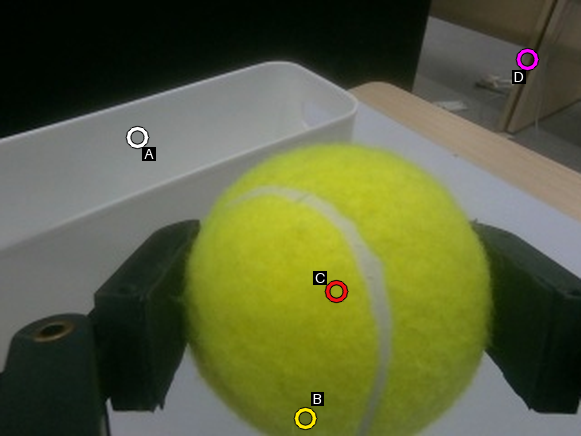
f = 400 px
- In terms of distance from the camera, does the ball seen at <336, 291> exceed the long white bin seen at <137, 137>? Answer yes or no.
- No.
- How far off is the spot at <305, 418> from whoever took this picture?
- Around 7.0 cm.
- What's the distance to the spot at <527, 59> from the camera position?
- Around 141.8 cm.
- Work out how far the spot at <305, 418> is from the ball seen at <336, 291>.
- Around 2.4 cm.
